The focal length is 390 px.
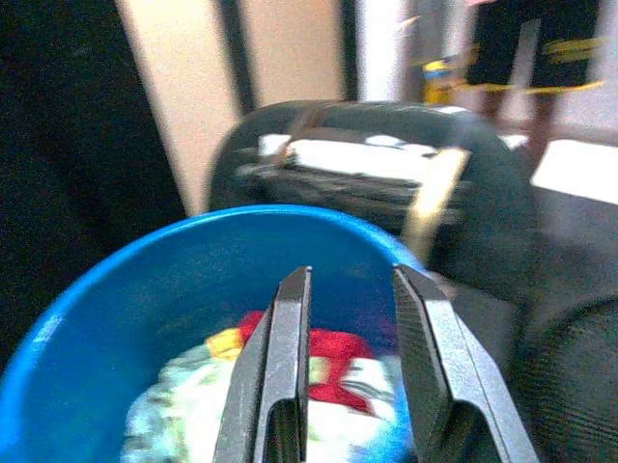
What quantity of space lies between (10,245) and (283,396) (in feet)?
1.458

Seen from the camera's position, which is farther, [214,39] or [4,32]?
[214,39]

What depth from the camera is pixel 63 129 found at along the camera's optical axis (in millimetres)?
400

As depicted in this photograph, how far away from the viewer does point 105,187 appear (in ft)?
1.478

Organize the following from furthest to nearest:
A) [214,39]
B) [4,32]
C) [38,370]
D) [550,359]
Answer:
[214,39], [550,359], [4,32], [38,370]

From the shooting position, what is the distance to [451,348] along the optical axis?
0.238 ft

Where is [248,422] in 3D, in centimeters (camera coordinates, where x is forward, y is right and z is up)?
(6.2, -1.0, -3.2)

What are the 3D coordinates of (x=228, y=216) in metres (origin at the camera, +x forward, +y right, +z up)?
(0.407, -0.086, 0.009)

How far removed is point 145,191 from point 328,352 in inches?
11.79

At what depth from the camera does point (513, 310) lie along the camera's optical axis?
1.278 ft

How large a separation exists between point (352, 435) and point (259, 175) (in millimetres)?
268

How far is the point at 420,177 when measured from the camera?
362mm

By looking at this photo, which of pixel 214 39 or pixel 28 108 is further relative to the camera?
pixel 214 39

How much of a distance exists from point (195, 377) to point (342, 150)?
27.8 centimetres

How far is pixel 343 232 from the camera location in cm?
36.0

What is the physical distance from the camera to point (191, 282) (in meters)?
0.424

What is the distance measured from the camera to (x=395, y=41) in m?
1.073

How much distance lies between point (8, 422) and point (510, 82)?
3.906ft

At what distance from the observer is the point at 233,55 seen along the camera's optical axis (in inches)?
32.05

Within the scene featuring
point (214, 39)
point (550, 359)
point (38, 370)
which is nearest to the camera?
point (38, 370)

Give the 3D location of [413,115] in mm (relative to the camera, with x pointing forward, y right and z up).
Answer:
(405, 107, 115)

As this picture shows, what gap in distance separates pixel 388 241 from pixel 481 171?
12.5 centimetres

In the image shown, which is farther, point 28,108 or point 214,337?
point 214,337
